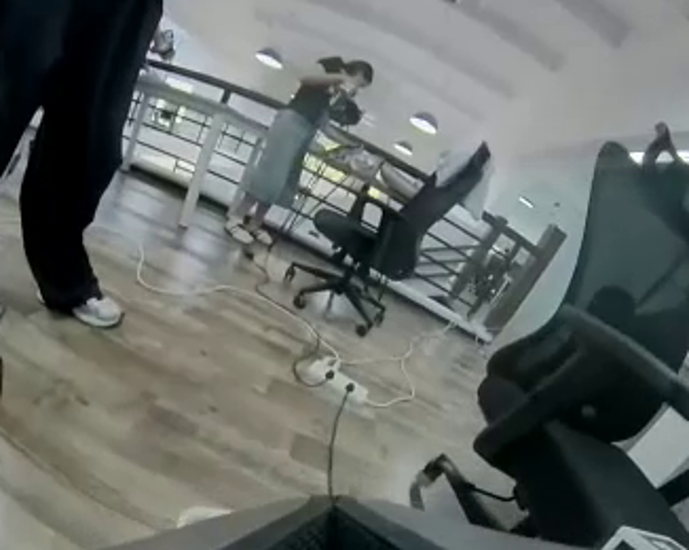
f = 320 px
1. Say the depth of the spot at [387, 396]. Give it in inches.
approx. 46.7 inches
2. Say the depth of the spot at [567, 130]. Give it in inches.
approx. 118.4 inches
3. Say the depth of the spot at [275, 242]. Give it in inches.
approx. 97.7 inches
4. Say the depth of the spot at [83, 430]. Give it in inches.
approx. 18.8 inches
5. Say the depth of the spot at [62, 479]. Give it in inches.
approx. 14.5 inches
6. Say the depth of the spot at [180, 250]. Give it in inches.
approx. 59.8 inches
